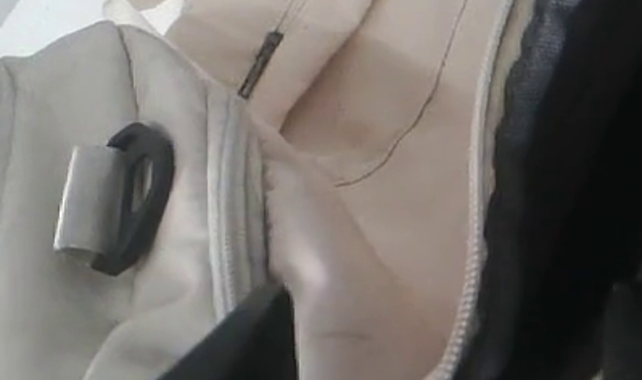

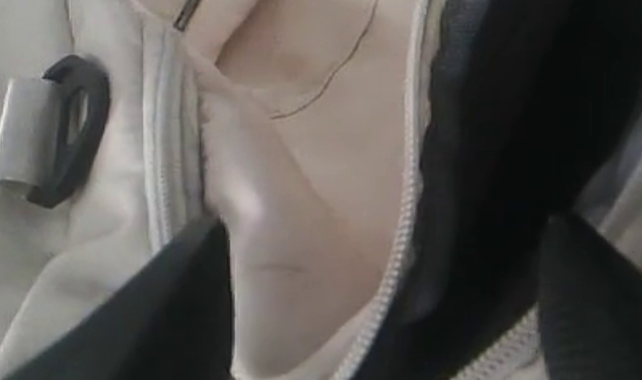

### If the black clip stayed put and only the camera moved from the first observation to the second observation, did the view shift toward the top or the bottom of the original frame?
The bottom

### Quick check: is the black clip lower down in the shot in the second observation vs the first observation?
No

